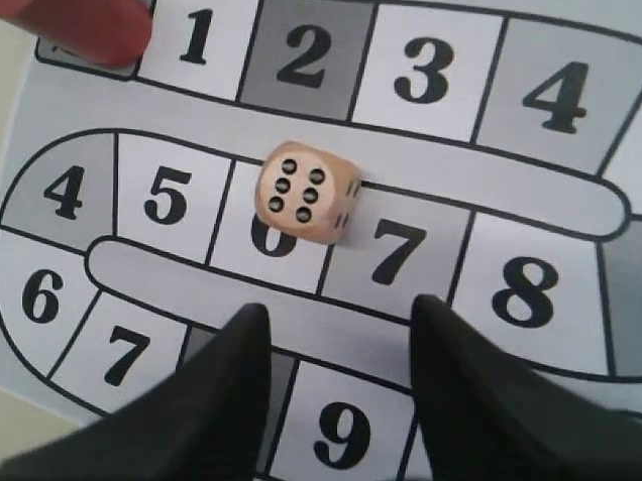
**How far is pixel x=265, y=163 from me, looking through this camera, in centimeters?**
16.4

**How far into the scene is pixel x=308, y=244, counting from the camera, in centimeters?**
18.9

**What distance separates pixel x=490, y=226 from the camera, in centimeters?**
17.3

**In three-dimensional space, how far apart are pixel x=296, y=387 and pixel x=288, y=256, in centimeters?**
4.9

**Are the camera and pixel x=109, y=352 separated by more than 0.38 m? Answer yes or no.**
no

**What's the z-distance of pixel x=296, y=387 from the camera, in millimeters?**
190

